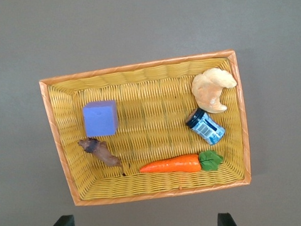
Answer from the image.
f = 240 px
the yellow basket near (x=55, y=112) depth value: 0.511 m
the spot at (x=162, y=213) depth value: 0.592 m
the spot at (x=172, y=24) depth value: 0.528 m
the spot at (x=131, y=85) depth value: 0.543 m
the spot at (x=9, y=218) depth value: 0.623 m
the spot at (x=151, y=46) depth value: 0.538 m
